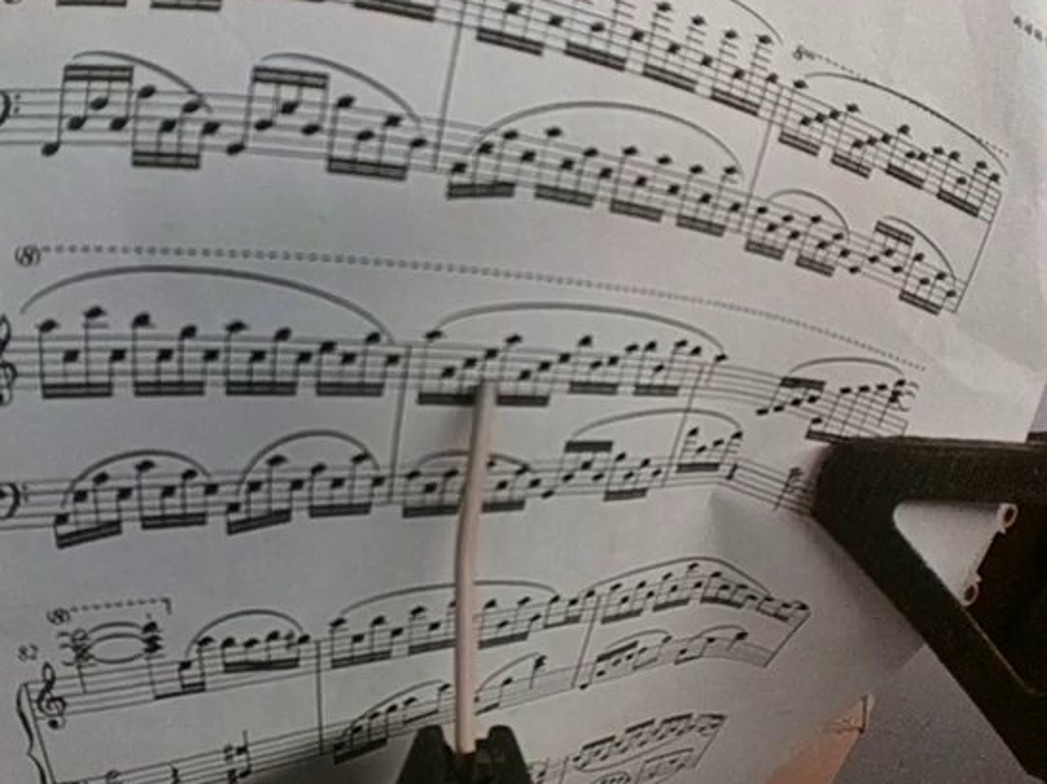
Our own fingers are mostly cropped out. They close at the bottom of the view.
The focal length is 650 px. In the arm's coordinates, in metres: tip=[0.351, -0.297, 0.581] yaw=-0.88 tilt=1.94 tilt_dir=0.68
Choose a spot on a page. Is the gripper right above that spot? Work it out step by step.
Page: pixel (309, 326)
Where the gripper would land: (464, 756)
Error right in the picture ≈ -0.015 m
Error up in the picture ≈ -0.021 m, after correcting for the viewing angle (in raw pixels, the point is above the landing spot)
Picture right, in the arm's axes = (cos(yaw), sin(yaw)) = (cos(-0.88), sin(-0.88)) = (0.637, -0.771)
Picture up, in the arm's axes = (-sin(yaw), cos(yaw)) = (0.771, 0.637)
Move = error right × picture right + error up × picture up = -0.015 × (0.637, -0.771) + (-0.021) × (0.771, 0.637) = (-0.026, -0.002) m
Goal = tip + move = (0.351, -0.297) + (-0.026, -0.002) = (0.325, -0.299) m
Distance to move = √((-0.026)² + (-0.002)²) = 0.026 m
Lined up (within 0.02 m)? 0.026 ≥ 0.02, so no
